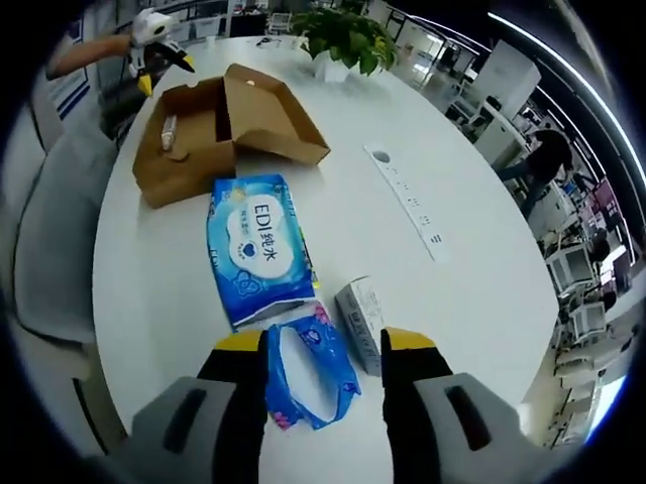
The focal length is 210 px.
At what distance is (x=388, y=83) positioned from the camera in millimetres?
769

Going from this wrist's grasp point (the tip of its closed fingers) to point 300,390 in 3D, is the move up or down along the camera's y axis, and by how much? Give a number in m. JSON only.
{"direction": "down", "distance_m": 0.082}

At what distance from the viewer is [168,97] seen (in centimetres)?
30.4

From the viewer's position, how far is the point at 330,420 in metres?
0.146

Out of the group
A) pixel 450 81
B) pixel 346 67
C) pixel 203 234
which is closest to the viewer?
pixel 203 234

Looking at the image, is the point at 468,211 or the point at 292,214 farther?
the point at 468,211

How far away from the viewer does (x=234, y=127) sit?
25.8 cm

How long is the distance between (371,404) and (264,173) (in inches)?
15.06

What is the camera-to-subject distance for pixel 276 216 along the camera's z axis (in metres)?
0.261

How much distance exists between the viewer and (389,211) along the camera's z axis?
358 mm

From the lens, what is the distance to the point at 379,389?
0.216 metres

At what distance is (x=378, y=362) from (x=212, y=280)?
21.8 centimetres

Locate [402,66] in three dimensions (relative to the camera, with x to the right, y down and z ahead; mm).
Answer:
(1935, -4263, 3690)

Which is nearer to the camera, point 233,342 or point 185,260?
point 233,342

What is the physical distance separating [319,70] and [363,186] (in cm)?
54.0

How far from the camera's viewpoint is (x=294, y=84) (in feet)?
1.784

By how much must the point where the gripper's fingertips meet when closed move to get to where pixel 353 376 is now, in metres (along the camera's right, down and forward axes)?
(0.018, 0.080, 0.047)

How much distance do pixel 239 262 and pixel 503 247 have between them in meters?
0.590

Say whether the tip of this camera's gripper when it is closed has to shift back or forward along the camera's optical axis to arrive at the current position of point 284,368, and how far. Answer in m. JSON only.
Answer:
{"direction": "forward", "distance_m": 0.037}

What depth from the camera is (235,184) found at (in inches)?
10.29

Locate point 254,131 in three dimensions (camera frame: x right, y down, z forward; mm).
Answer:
(-84, -131, 227)

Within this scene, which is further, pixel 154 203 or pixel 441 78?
pixel 441 78

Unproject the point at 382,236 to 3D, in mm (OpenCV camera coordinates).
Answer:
(92, -3, 329)

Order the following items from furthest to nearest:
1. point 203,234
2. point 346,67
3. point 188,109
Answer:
point 346,67, point 188,109, point 203,234

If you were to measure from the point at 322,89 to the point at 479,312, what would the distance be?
73.0 centimetres

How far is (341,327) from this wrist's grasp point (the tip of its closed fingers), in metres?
0.134

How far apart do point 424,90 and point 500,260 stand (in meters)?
4.961
